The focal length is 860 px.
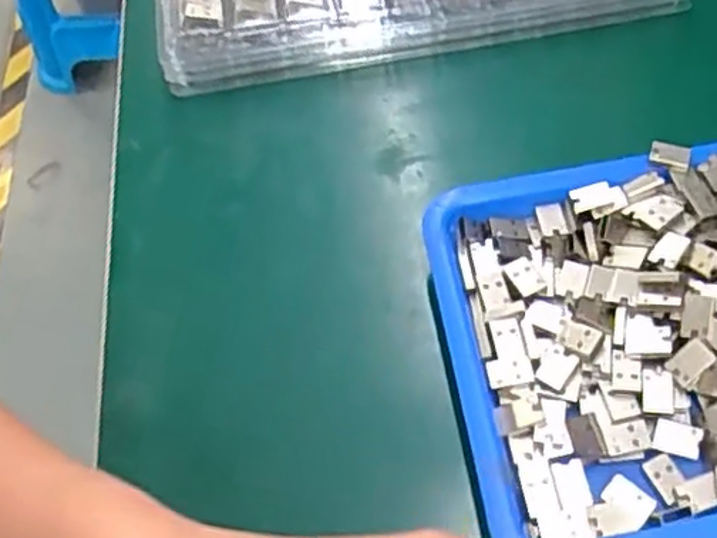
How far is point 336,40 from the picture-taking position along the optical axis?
0.470 m

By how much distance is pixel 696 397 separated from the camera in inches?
13.13

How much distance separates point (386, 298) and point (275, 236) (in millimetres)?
63

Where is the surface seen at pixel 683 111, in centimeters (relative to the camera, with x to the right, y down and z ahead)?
(19.3, -9.3, 48.7)

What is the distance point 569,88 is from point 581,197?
139 millimetres

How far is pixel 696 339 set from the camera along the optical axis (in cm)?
33.2

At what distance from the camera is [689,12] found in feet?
1.556

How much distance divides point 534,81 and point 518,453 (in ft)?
0.803

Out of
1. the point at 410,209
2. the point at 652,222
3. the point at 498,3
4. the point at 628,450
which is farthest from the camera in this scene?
the point at 498,3

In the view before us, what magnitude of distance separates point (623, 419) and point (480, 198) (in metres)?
0.117

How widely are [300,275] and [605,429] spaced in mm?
156

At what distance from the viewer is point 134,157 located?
45.2 centimetres

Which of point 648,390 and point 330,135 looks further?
point 330,135

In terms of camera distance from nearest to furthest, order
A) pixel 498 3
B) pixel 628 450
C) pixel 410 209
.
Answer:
pixel 628 450 < pixel 410 209 < pixel 498 3

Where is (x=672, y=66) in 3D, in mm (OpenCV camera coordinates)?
(184, -119, 481)

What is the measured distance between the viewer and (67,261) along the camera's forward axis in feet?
4.730

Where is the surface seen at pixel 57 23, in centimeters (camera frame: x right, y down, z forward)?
(-51.4, -42.8, 154.5)

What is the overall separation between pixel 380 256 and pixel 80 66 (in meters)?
1.325

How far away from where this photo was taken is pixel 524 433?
33.6 centimetres

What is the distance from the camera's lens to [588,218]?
376 mm

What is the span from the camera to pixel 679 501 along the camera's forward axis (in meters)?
0.313

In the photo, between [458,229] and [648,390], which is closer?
[648,390]

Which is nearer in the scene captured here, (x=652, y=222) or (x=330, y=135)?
(x=652, y=222)
